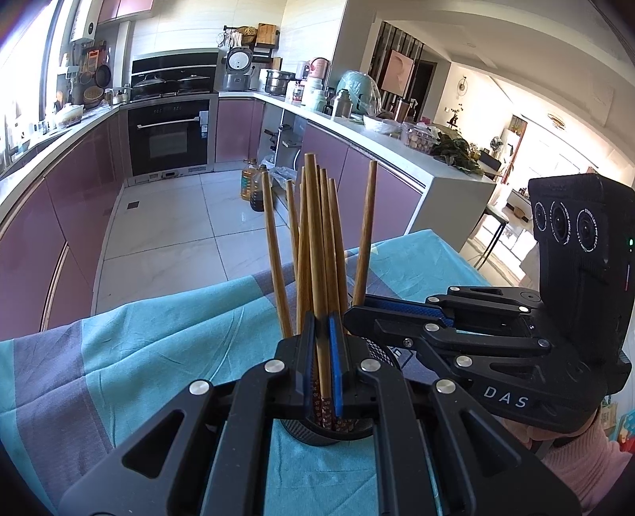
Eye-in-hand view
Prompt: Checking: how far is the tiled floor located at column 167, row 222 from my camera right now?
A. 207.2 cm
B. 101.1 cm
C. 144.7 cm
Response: C. 144.7 cm

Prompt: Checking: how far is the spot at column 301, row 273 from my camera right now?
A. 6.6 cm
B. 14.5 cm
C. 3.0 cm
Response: B. 14.5 cm

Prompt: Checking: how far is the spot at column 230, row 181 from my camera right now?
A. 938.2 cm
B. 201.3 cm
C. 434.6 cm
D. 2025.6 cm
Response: B. 201.3 cm

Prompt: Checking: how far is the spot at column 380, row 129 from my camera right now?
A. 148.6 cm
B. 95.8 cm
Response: B. 95.8 cm

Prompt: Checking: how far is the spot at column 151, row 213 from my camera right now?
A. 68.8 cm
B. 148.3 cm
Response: B. 148.3 cm

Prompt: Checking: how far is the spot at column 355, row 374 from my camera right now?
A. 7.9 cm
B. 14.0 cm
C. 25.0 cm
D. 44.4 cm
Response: A. 7.9 cm

